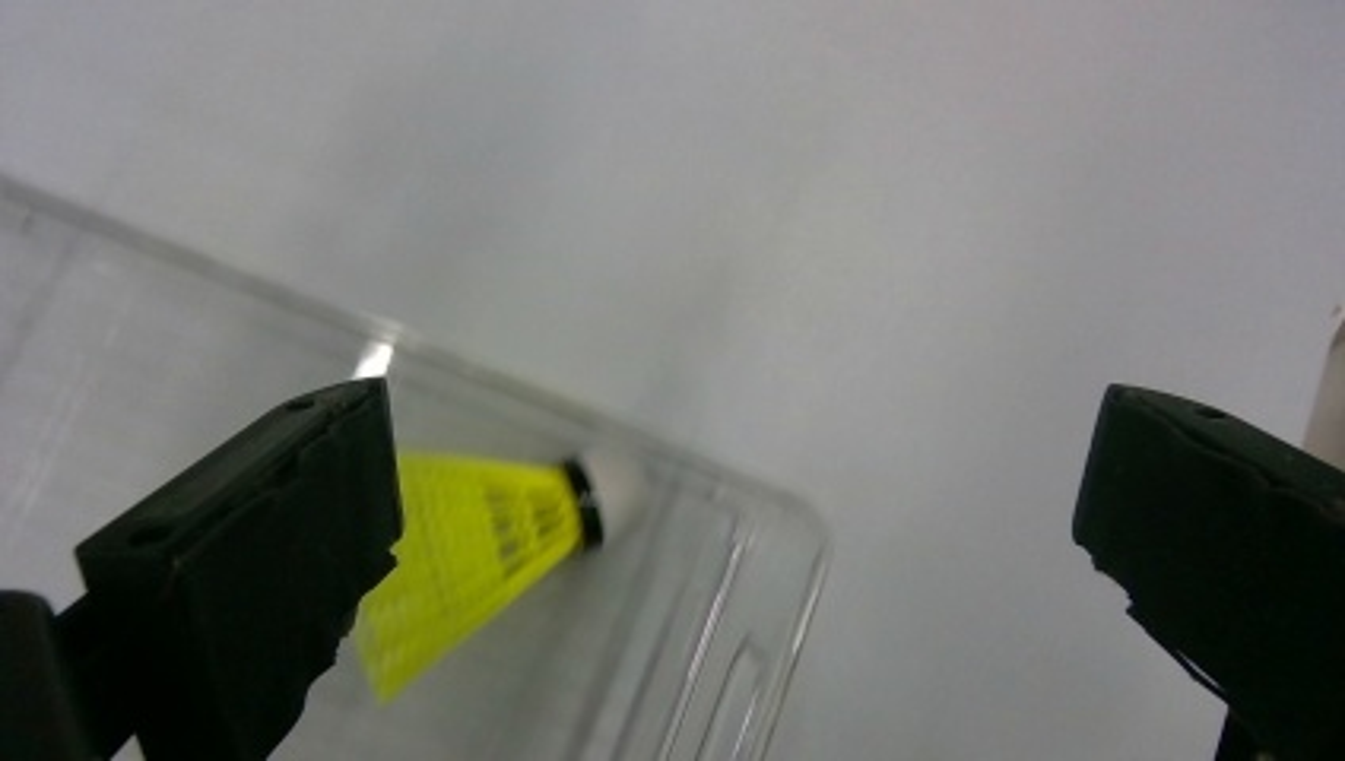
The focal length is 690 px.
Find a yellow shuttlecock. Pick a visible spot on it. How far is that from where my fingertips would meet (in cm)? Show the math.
Where the fingertips would meet: at (731, 426), depth: about 11.4 cm
Yellow shuttlecock: at (502, 518), depth: about 19.4 cm
Ahead = object depth - fingertip depth = 19.4 - 11.4 = 8.0 cm
Right of the fingertips: about -5.8 cm
Down from the fingertips: about 3.1 cm
Total distance = sqrt(ahead^2 + right^2 + down^2) = sqrt(8.0^2 + (-5.8)^2 + 3.1^2) = 10.4 cm
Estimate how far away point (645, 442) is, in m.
0.216
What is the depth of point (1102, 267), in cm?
23.7
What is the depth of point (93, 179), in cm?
20.9
